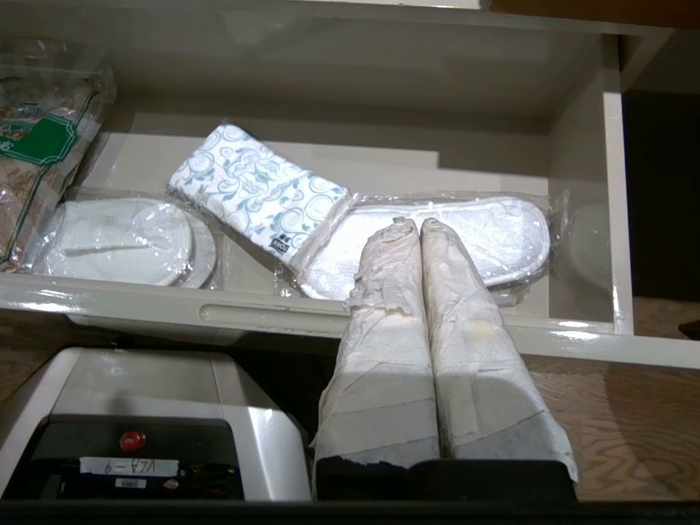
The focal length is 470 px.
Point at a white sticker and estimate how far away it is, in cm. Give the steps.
Location: (94, 465)
Opposite edges: (80, 465), (177, 468)
Span in pixels = sqrt((177 - 80)**2 + (468 - 465)**2) = 97 px
Actual span ~ 12.7 cm
Depth = focal length * actual span / span in pixels = 470 * 12.7 / 97 = 61.5 cm
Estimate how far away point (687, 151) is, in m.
0.997
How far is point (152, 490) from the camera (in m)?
0.599
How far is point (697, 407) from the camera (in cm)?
87.0
